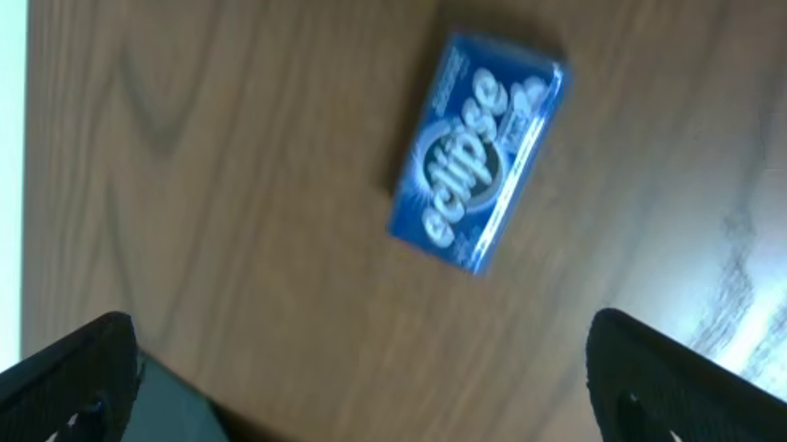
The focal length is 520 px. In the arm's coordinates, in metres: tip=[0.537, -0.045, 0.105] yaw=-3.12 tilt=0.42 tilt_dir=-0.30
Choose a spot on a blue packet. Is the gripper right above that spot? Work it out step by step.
Blue packet: at (498, 83)
Spot straight below the gripper: (461, 194)
Error right in the image ≈ 0.009 m
Error up in the image ≈ 0.038 m
Image right, in the arm's axes = (cos(yaw), sin(yaw)) = (cos(-3.12), sin(-3.12)) = (-1.000, -0.022)
Image up, in the arm's axes = (-sin(yaw), cos(yaw)) = (0.022, -1.000)
Move = error right * image right + error up * image up = 0.009 * (-1.000, -0.022) + 0.038 * (0.022, -1.000) = (-0.008, -0.038) m
Goal = tip + move = (0.537, -0.045) + (-0.008, -0.038) = (0.529, -0.083) m
Length of the move = sqrt((-0.008)^2 + (-0.038)^2) = 0.039 m
Lined up (within 0.02 m)? 0.039 >= 0.02, so no
